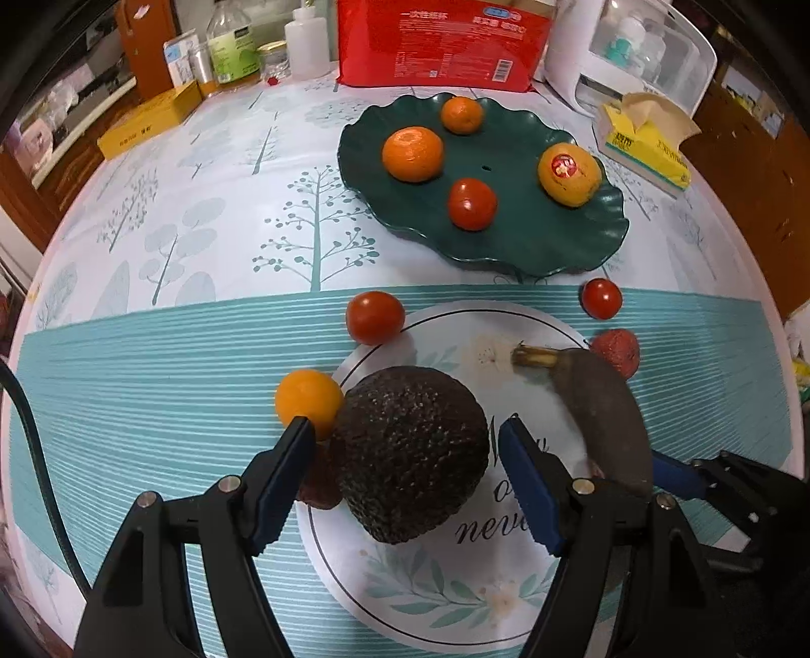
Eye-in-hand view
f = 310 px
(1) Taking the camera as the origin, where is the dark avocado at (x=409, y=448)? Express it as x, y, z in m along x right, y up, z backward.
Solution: (0.002, -0.033, -0.093)
